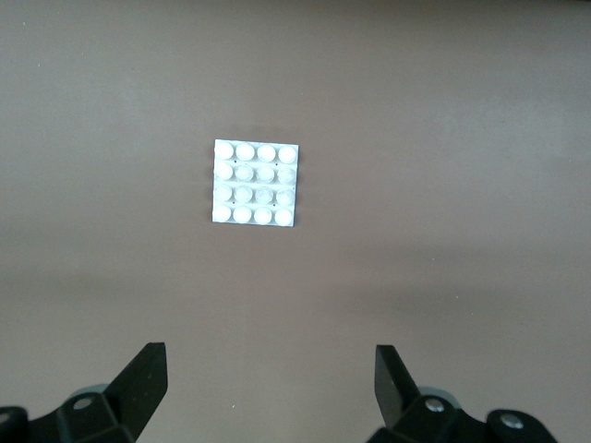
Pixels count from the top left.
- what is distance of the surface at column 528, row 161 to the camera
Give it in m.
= 0.559
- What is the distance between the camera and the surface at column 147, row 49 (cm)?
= 52.4
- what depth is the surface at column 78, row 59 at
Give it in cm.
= 52.4
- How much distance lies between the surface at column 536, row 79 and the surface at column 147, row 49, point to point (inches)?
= 23.2
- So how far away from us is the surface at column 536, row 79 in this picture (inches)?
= 21.3
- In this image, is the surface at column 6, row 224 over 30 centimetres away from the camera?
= yes
